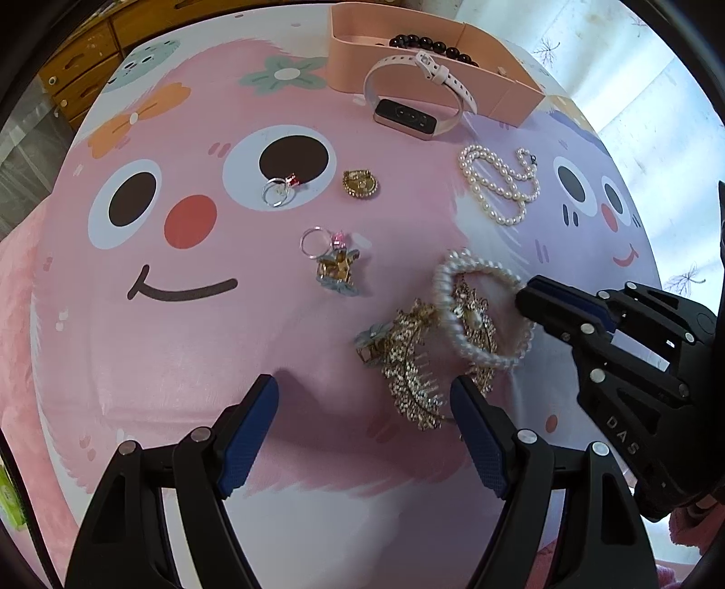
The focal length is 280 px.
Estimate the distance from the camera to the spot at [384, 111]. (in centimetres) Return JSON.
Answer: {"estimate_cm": 15.4}
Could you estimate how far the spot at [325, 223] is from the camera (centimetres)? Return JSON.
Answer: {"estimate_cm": 14.0}
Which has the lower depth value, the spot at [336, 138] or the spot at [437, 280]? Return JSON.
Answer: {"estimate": "spot at [437, 280]"}
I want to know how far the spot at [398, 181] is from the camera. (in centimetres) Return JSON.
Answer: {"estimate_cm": 15.3}
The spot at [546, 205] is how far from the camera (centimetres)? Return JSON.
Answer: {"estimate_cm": 17.4}
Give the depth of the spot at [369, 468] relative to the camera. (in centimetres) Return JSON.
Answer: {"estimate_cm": 12.1}
